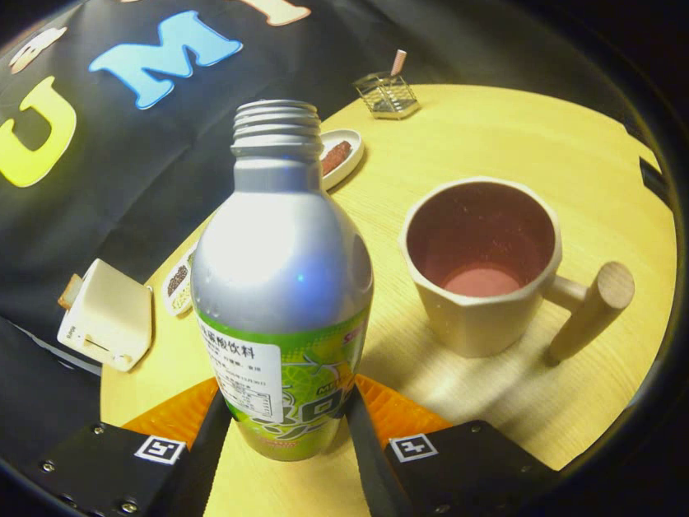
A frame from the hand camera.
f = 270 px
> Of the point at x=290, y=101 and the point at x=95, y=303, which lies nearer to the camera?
the point at x=290, y=101
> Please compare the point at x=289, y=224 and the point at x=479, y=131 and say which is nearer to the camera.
the point at x=289, y=224
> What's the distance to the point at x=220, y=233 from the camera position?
7.2 cm
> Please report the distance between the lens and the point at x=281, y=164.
7.3 cm
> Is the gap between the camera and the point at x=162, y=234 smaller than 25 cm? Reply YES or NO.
NO
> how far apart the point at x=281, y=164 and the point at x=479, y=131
40.0 cm
